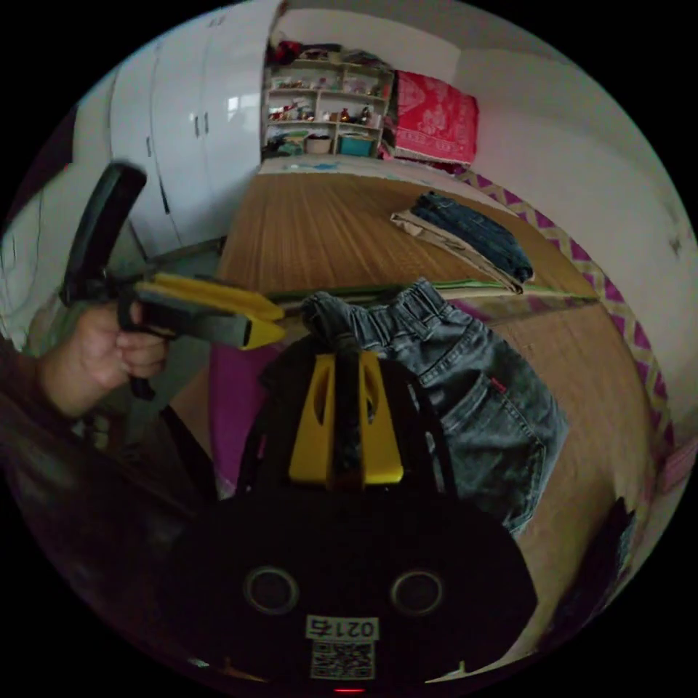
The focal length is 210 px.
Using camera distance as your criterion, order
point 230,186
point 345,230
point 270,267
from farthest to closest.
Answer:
point 230,186 > point 345,230 > point 270,267

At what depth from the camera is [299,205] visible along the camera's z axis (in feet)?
1.80

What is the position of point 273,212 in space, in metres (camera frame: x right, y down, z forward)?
(-0.232, -0.422, 0.509)

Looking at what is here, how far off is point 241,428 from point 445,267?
50.7 centimetres

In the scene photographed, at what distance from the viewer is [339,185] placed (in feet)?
2.41

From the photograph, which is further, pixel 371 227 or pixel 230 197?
pixel 230 197

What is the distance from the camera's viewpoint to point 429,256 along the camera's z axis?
0.45 m

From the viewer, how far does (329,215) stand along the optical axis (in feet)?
1.69

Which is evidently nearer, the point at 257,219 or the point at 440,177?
the point at 257,219

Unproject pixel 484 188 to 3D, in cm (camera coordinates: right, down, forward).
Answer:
(135.7, -168.6, 143.4)

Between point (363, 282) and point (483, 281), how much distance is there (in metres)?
0.32

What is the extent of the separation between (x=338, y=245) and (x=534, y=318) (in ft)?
1.74

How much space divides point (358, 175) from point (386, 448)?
4.354 ft

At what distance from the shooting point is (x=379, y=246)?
17.44 inches

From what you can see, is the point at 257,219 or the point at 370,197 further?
the point at 370,197

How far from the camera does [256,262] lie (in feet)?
1.22

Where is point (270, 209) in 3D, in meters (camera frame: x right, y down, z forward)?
(-0.253, -0.448, 0.523)

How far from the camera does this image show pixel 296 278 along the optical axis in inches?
13.90

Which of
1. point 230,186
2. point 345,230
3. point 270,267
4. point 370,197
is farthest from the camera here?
point 230,186

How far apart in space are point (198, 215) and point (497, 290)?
8.260 ft

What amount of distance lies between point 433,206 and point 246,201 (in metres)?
0.63

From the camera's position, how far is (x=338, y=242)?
434mm

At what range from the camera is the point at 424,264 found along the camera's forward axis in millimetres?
427
